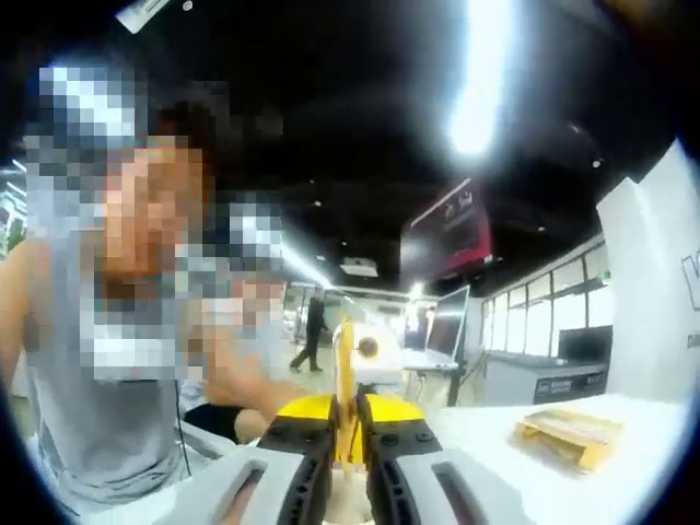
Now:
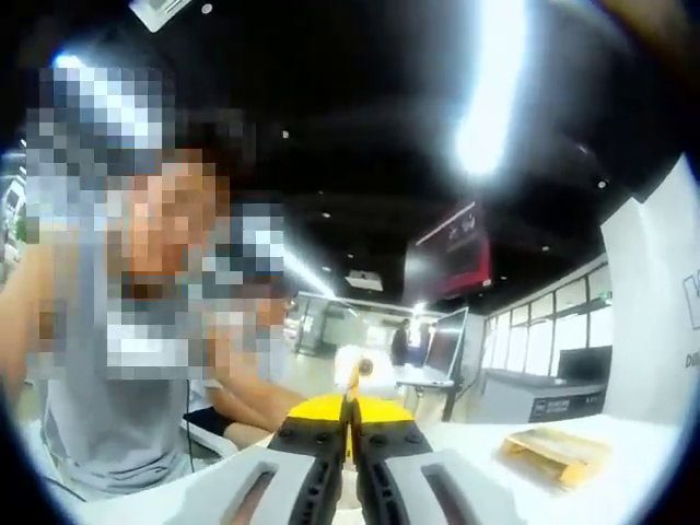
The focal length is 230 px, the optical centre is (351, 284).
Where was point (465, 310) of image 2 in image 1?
[465, 289]
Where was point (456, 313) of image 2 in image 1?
[455, 294]
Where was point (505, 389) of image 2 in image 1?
[508, 371]
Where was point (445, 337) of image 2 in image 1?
[445, 320]
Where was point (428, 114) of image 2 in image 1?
[416, 96]
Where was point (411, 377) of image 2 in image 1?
[414, 361]
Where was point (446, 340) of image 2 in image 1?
[446, 323]
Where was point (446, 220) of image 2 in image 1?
[441, 199]
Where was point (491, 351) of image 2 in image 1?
[490, 333]
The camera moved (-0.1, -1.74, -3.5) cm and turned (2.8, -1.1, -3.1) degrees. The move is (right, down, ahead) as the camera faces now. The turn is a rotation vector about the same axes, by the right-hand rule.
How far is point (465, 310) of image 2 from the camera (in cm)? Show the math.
In image 1: (465, 289)
Lens distortion: too large to triangulate
Estimated depth ≈ 69.2 cm
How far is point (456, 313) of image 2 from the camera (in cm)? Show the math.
In image 1: (455, 294)
Lens distortion: too large to triangulate
Estimated depth ≈ 75.9 cm
